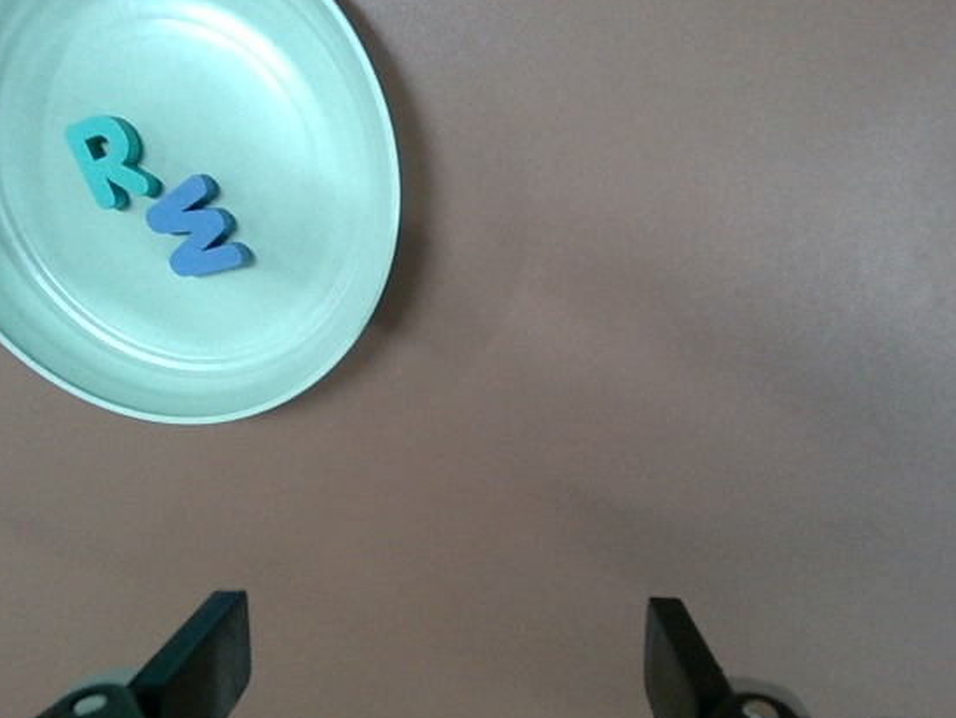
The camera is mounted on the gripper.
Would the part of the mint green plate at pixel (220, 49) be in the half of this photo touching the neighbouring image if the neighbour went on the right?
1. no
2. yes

1. no

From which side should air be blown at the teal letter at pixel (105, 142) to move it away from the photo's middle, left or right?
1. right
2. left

1. right

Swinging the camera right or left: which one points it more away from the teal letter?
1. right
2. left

1. right

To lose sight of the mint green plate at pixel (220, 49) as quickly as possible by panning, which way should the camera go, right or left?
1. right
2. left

1. right

